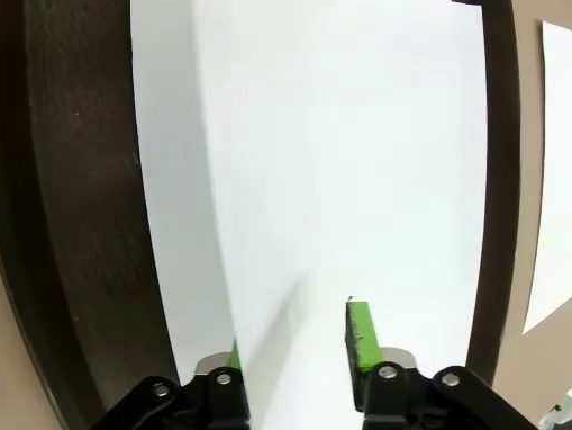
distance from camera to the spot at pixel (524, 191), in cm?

Roughly 29.3 cm from the viewpoint.

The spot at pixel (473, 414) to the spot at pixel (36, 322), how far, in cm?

Approximately 16.9 cm.

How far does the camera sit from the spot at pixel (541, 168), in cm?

Approximately 30.0 cm.

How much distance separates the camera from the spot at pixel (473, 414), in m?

It's roughly 0.081 m from the lens.

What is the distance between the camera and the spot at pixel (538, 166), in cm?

About 29.8 cm from the camera.

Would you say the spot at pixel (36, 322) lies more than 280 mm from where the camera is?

Nope.

